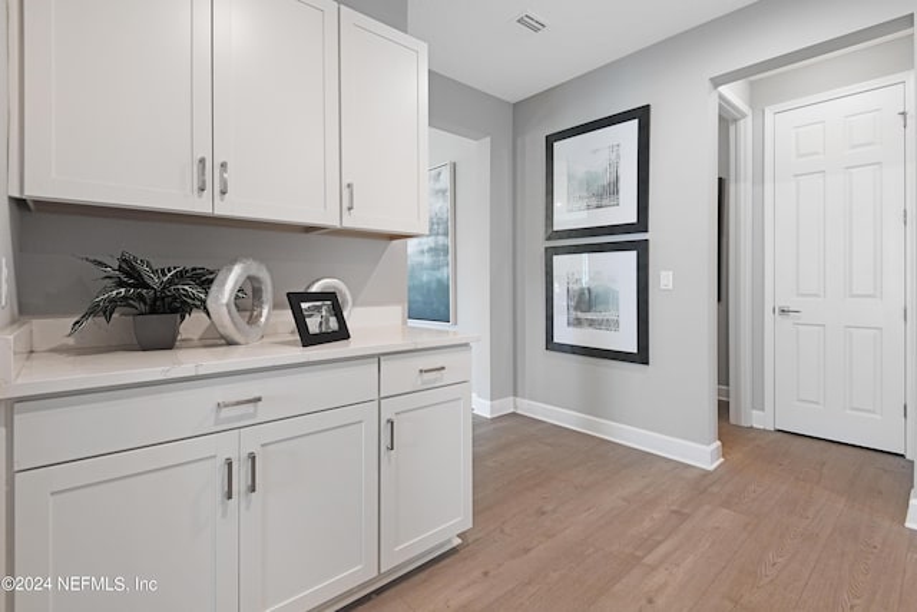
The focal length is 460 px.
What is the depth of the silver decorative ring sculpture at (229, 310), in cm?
151.5
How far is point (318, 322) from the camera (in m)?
1.62
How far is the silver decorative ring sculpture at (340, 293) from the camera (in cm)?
191.3
